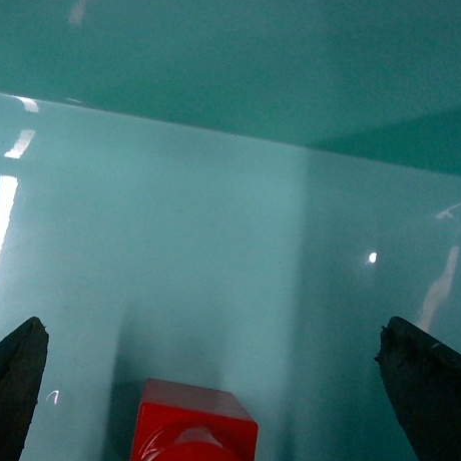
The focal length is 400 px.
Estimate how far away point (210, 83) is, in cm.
12.5
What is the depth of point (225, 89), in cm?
12.7
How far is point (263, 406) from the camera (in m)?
0.135
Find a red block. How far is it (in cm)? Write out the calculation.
Position in the image: (193, 422)
Endpoints: (136, 420), (254, 420)
Apparent span = 254 − 136 = 118 px
Physical span ≈ 2.9 cm
Depth = focal length × physical span ÷ apparent span = 400 × 2.9 ÷ 118 = 9.8 cm
